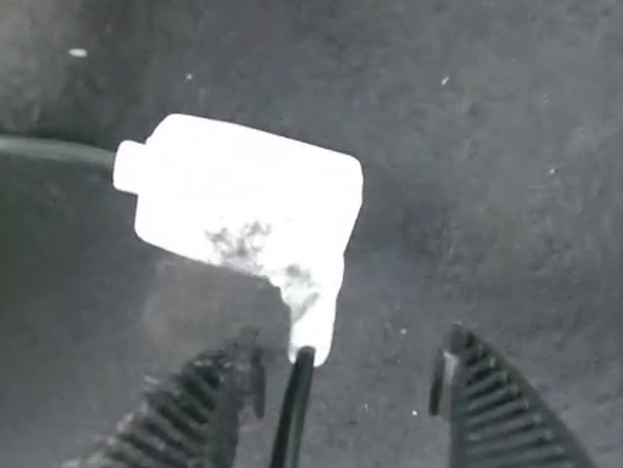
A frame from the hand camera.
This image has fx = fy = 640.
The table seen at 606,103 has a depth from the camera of 149 mm.
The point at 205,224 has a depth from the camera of 162 mm.
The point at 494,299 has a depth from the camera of 175 mm.
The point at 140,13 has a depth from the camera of 147 mm.
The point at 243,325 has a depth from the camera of 184 mm.
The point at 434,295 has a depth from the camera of 176 mm.
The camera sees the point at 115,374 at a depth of 196 mm.
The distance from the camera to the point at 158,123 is 158 mm.
